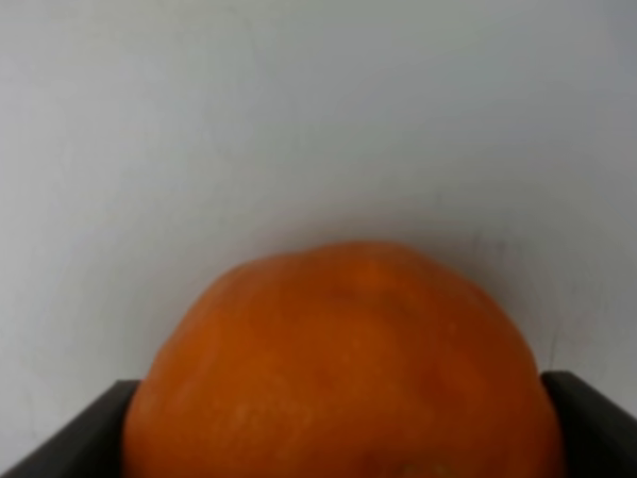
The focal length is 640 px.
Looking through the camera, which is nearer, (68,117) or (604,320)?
(68,117)

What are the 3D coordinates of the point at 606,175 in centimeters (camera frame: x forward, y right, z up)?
(14.5, 6.5, 1.4)

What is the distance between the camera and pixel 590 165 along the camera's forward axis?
14.4 cm

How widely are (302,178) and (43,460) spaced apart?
2.82 inches

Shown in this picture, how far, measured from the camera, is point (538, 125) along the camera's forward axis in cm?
14.0

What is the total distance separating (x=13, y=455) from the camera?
0.091 meters

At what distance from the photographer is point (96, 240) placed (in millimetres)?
134

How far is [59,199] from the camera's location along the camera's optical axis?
13.1 centimetres

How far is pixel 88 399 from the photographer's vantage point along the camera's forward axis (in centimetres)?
10.9

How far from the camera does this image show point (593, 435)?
0.107 m

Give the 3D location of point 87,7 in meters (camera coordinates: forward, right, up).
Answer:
(0.124, -0.044, 0.044)

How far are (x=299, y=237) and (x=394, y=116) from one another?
3.3 cm

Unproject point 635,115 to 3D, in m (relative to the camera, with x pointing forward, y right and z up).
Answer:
(0.143, 0.070, 0.027)

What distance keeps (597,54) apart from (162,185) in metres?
0.096

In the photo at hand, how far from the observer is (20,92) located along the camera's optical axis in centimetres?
12.6

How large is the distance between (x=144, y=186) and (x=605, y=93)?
3.96 inches

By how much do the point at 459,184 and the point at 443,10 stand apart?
0.119 ft

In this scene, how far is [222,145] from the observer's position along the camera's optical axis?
133 millimetres

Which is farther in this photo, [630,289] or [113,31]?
[630,289]

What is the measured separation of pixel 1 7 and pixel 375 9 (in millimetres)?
72
